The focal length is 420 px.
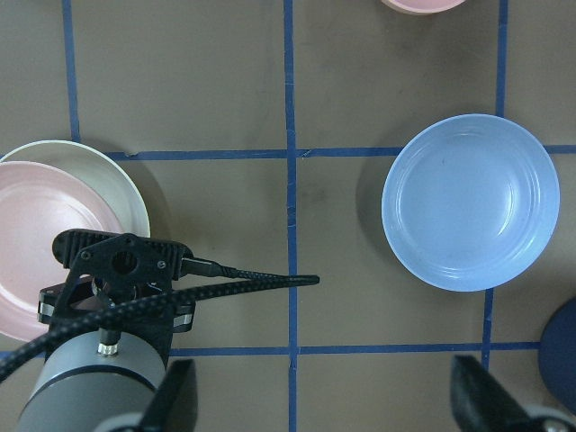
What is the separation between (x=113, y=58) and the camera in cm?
46.9

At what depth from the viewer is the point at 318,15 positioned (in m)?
0.464

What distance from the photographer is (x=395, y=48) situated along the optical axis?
469mm

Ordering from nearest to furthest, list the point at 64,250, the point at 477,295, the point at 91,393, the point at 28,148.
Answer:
the point at 91,393
the point at 64,250
the point at 28,148
the point at 477,295

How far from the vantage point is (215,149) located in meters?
0.483

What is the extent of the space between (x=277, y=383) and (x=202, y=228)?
0.706 feet

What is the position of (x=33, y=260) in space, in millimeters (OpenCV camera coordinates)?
(-301, 52, 491)

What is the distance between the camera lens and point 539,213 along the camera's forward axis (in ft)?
1.570

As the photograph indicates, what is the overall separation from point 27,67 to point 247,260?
0.332 metres

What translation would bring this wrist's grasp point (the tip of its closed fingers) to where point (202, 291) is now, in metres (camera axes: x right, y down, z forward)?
(-0.077, -0.001, 0.155)

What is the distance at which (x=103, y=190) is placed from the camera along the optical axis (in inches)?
18.90

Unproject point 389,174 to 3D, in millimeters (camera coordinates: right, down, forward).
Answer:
(110, -46, 463)

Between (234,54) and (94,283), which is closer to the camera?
(94,283)

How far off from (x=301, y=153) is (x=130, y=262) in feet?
0.847

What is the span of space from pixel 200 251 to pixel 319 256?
142mm

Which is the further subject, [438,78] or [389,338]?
[389,338]

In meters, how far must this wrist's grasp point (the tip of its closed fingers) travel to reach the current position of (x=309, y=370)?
0.384

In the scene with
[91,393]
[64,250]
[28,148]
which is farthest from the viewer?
[28,148]

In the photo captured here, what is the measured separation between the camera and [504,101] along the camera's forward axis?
1.566 ft

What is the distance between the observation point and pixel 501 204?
48.8cm

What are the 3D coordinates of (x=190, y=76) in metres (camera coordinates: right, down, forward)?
(-0.112, -0.157, 0.472)

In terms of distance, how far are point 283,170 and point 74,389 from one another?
1.075 ft

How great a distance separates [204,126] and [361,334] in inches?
12.25

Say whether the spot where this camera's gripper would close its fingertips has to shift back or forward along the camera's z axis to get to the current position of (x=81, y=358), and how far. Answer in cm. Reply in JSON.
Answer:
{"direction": "forward", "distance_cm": 7.4}

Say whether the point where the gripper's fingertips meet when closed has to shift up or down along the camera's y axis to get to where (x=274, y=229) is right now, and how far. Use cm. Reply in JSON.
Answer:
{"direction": "up", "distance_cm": 4.1}

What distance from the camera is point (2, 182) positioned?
468 mm

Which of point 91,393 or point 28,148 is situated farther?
point 28,148
